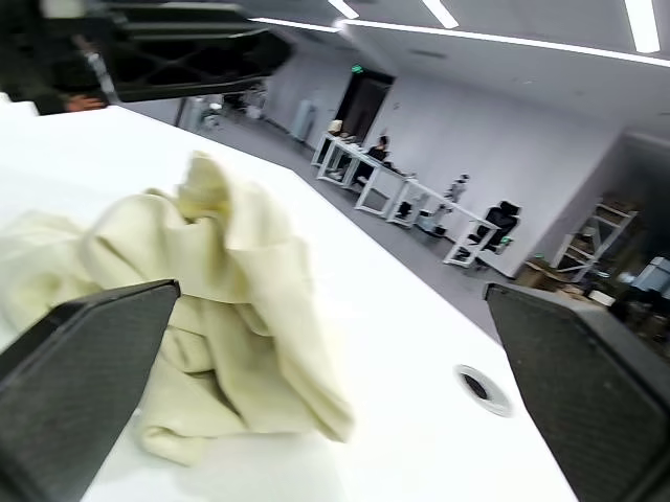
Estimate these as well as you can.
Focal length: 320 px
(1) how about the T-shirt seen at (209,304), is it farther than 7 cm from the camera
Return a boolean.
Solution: True
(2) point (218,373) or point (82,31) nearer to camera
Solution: Point (82,31)
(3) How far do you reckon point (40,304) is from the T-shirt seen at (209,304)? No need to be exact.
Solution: 8 cm
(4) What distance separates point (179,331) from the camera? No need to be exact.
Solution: 16 cm
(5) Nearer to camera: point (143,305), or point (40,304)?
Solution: Point (143,305)
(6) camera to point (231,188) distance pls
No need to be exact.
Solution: 14 cm
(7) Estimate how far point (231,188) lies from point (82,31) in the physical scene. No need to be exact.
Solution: 7 cm
